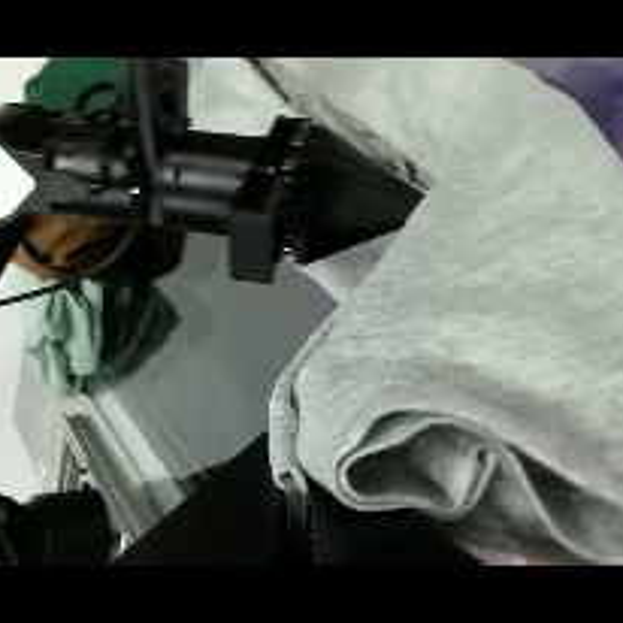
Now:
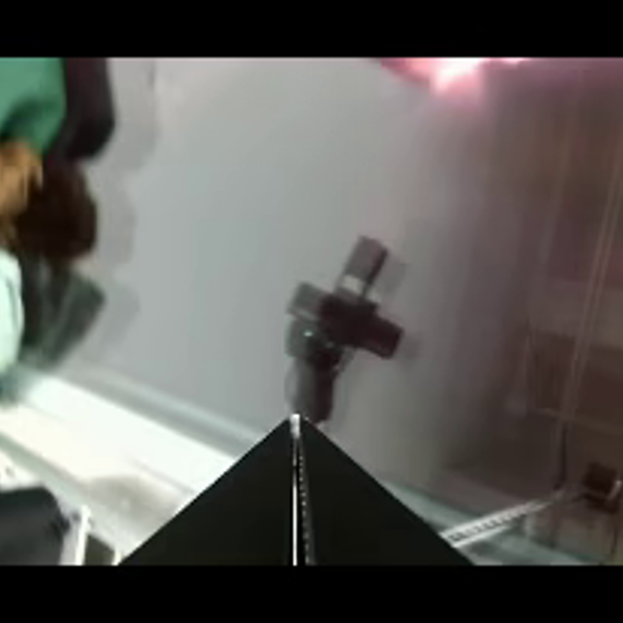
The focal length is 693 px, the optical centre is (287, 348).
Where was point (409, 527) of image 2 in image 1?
on the gripper
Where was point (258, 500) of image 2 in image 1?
on the gripper
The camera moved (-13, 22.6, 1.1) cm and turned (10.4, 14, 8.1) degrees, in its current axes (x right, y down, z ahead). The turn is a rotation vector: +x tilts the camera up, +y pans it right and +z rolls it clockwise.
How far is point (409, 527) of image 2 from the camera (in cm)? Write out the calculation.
In image 1: it moves with the camera, so can't triangulate
Depth ≈ 11.2 cm
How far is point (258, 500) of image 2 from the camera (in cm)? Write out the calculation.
In image 1: it moves with the camera, so can't triangulate
Depth ≈ 12.2 cm
